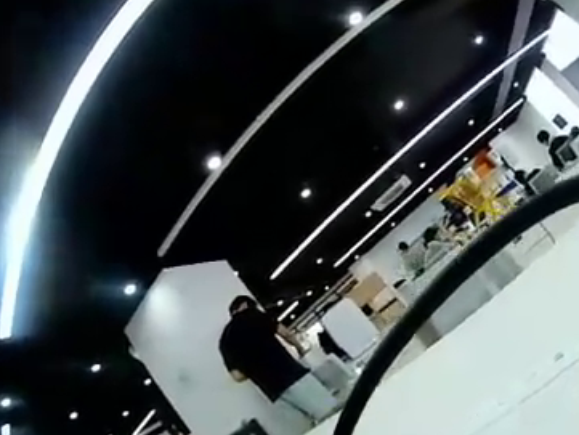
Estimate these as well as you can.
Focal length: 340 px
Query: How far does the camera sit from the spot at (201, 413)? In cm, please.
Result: 272.2 centimetres
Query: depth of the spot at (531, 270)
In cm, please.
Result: 72.2 centimetres
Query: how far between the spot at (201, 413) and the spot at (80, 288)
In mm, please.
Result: 1772 millimetres
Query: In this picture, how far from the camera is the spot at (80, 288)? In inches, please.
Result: 117.1 inches
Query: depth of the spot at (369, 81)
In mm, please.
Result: 3548 millimetres
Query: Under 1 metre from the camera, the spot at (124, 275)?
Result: nope
